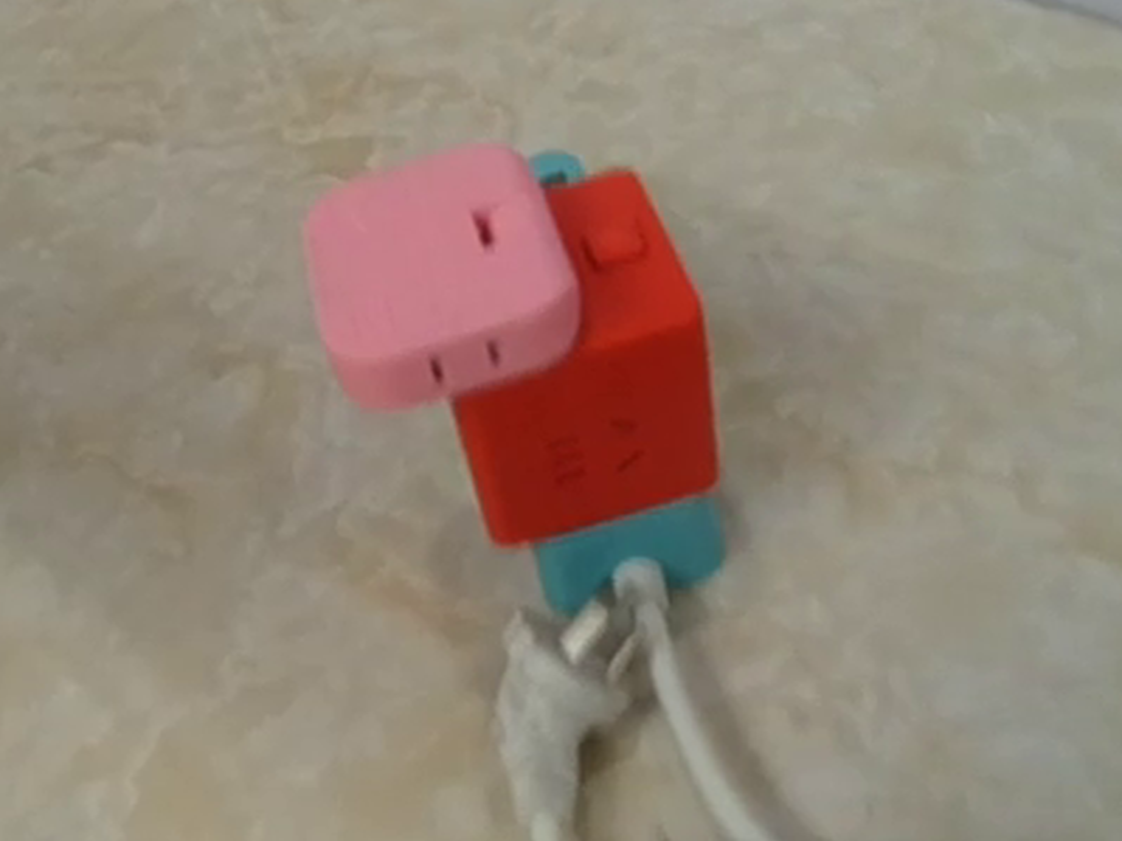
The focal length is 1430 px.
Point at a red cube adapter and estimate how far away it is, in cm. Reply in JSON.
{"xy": [594, 386], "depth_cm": 31.3}
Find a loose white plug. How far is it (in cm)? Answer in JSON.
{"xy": [549, 710], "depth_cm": 33.4}
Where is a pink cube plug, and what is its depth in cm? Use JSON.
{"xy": [437, 277], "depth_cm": 30.7}
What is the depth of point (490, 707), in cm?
36.7
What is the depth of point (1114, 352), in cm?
37.3
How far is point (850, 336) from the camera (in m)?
0.41
